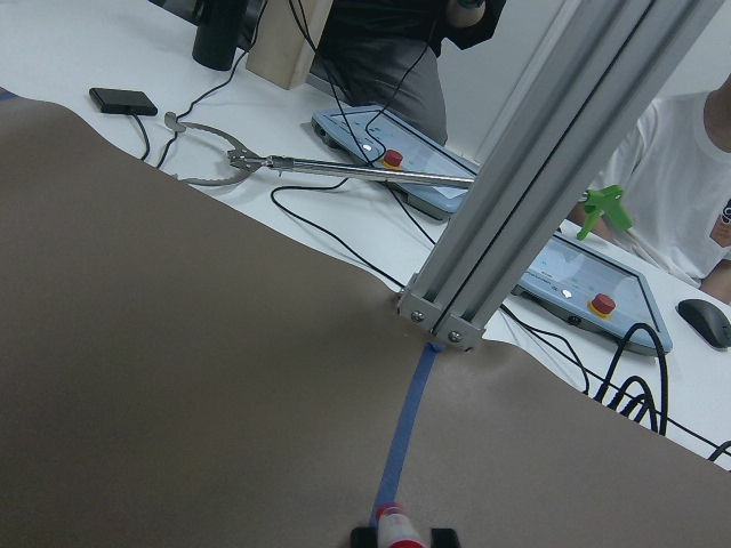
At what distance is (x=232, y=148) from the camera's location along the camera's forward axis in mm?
747

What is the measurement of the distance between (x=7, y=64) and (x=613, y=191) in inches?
37.62

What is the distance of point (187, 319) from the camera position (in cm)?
33.1

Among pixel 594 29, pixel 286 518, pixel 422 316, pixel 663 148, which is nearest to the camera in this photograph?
pixel 286 518

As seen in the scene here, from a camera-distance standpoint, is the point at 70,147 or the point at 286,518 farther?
the point at 70,147

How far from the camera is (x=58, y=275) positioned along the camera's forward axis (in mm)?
316

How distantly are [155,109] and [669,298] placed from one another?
0.929 m

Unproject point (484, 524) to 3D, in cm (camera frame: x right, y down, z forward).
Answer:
(6.8, 14.2, 30.2)

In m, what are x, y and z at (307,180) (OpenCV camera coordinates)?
(-0.083, -0.137, 0.763)

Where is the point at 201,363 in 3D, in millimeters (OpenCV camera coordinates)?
(-95, 51, 309)

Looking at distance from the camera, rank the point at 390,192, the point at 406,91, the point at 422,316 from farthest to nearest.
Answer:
the point at 406,91 → the point at 390,192 → the point at 422,316

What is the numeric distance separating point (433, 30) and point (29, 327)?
1.193 meters

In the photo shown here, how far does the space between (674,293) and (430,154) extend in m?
0.542

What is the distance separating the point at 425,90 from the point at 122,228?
92.7cm

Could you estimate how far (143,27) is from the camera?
3.136 feet

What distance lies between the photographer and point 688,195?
1296mm

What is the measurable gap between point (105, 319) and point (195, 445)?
0.096 meters

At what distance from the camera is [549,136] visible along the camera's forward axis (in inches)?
12.69

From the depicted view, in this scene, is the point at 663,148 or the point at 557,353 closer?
the point at 557,353

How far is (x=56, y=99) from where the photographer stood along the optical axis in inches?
26.04

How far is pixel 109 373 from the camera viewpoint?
0.917ft

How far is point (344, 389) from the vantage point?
337 mm

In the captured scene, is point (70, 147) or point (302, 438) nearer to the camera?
point (302, 438)
